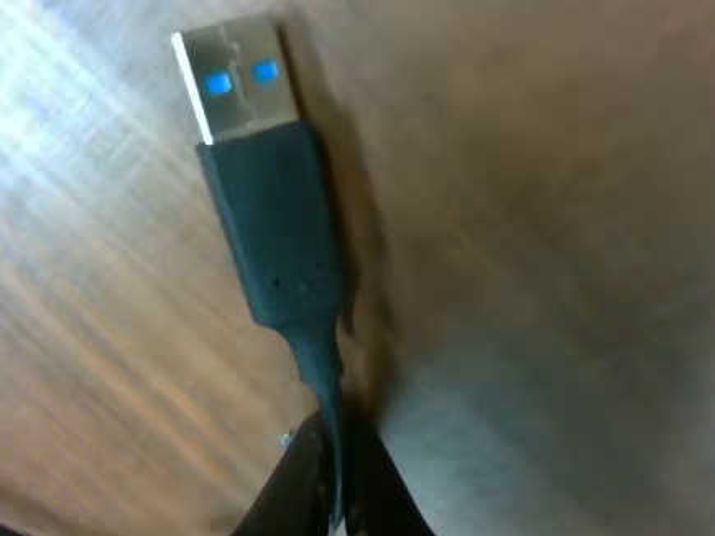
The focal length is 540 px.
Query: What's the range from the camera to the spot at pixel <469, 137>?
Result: 7.3 centimeters.
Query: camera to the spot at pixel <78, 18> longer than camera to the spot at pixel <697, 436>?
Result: No.
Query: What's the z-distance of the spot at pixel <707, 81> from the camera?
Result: 6.8 centimeters.
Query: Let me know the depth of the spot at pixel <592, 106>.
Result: 7.0 centimeters.
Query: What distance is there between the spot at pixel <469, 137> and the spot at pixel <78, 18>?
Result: 5.5 centimeters.
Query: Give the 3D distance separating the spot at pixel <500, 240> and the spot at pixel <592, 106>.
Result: 2.2 centimeters.
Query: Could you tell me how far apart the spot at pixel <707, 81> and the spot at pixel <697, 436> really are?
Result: 6.1 centimeters.
